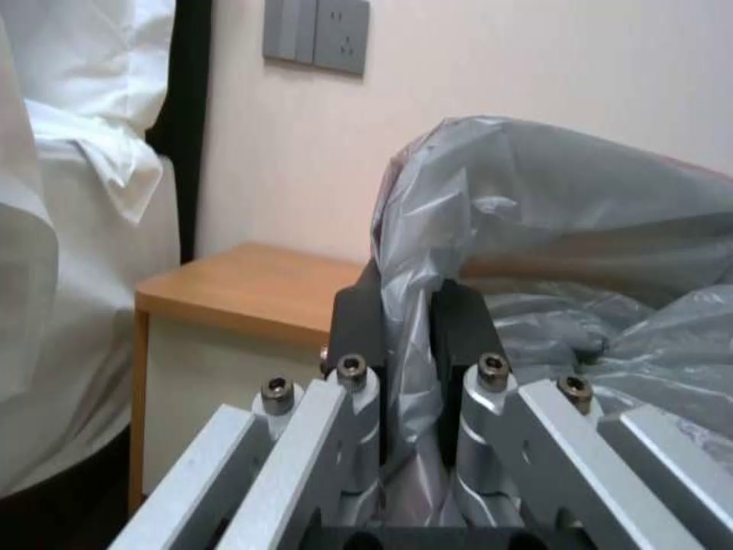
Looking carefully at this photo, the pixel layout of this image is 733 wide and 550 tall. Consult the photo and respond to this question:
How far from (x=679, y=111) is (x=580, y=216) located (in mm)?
699

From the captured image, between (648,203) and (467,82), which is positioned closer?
(648,203)

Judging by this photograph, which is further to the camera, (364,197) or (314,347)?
(364,197)

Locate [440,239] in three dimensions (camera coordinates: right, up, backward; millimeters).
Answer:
(24, 8, -120)

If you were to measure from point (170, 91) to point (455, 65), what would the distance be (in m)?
0.457

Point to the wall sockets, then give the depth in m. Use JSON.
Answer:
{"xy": [316, 35], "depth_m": 0.624}

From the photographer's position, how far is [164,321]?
34.5 cm

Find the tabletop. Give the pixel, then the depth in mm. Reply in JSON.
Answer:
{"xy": [251, 287], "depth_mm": 404}

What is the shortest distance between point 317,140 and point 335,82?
78mm

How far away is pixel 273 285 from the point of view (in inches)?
17.10

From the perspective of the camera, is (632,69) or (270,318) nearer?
(270,318)

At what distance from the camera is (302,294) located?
1.358ft

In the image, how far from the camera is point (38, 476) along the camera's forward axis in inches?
13.09

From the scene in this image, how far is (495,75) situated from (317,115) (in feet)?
1.002

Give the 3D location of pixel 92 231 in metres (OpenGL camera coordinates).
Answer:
(-0.283, 0.032, -0.390)

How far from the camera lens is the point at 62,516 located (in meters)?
0.383

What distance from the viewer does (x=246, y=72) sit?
637mm

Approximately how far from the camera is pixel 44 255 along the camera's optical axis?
197 millimetres

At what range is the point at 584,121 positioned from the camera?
0.639m
